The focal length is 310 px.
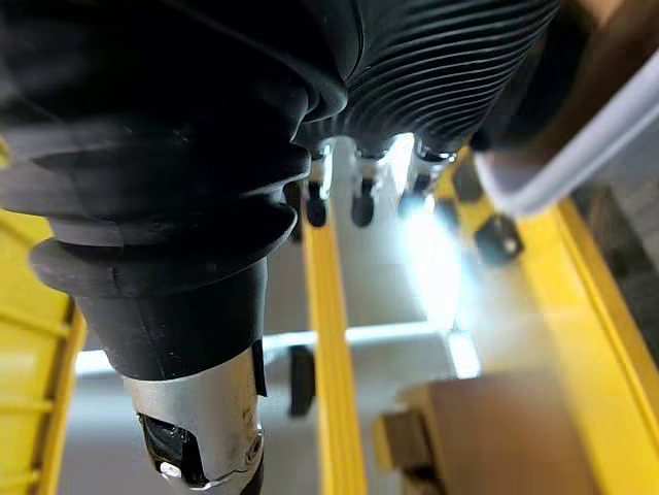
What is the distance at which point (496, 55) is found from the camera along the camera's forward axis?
75 millimetres

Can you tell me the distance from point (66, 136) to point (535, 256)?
2.734 ft

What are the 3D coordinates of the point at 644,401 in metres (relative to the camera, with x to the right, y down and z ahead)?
(0.539, 0.232, 0.503)

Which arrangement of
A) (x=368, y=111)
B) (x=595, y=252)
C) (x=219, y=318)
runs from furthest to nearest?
(x=595, y=252)
(x=368, y=111)
(x=219, y=318)

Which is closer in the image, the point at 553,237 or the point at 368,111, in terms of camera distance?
the point at 368,111

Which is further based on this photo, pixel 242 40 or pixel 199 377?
pixel 199 377

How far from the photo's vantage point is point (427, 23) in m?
0.067

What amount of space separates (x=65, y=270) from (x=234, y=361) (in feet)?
0.120

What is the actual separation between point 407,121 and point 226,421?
0.101 meters

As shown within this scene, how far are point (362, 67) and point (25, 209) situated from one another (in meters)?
0.076

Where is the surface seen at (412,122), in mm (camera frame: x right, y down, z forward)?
(30, -46, 102)

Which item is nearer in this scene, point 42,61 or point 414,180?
point 42,61

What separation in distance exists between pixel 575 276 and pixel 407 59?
72.4cm

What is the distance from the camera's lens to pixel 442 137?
0.109 metres

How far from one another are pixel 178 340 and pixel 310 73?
58mm

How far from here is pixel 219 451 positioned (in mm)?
71

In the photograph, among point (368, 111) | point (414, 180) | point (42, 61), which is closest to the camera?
point (42, 61)

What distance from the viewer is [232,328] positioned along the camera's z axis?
0.068 m

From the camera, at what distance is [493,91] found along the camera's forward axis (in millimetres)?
87

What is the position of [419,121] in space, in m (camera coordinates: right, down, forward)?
(0.032, -0.046, 0.101)

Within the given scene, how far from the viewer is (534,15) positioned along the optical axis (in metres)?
0.070

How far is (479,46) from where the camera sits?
73 mm

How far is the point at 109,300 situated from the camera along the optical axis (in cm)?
5.7
